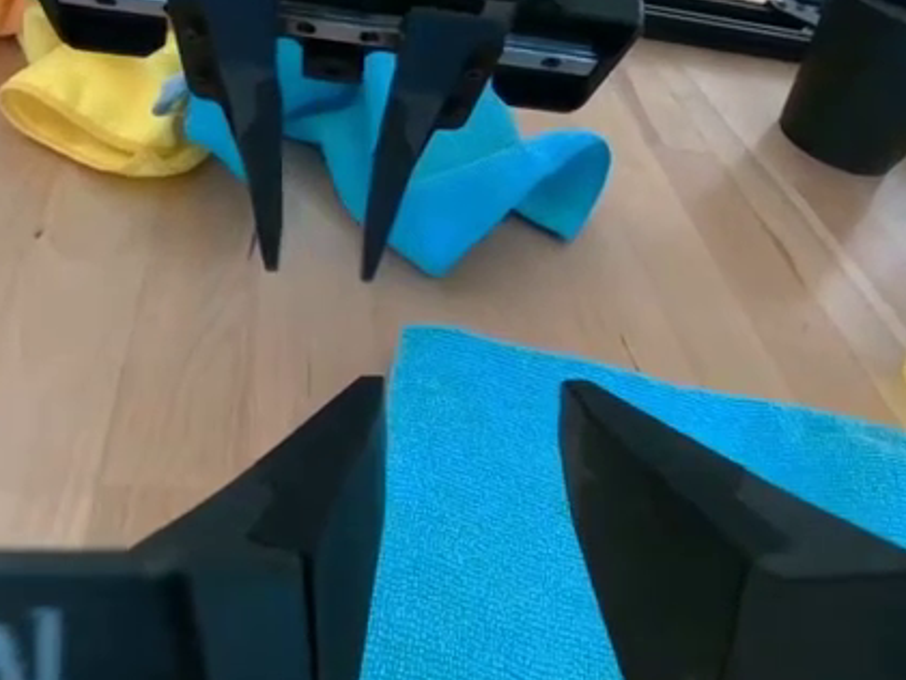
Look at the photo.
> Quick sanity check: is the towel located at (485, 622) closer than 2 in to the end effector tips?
No
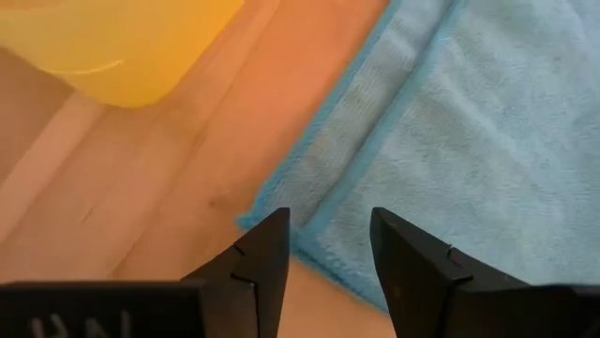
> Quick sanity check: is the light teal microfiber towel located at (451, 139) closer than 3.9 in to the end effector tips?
Yes
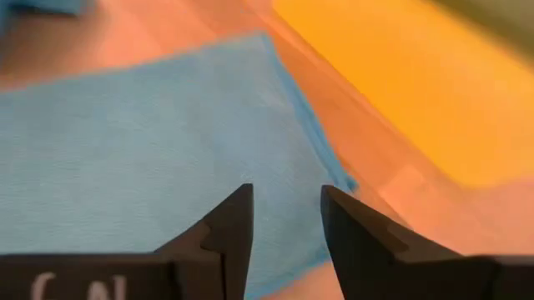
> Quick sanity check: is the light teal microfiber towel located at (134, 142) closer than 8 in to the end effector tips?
Yes
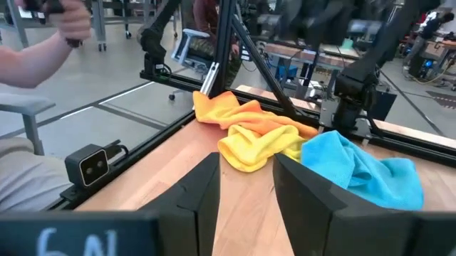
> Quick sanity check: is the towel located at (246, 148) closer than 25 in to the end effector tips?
Yes
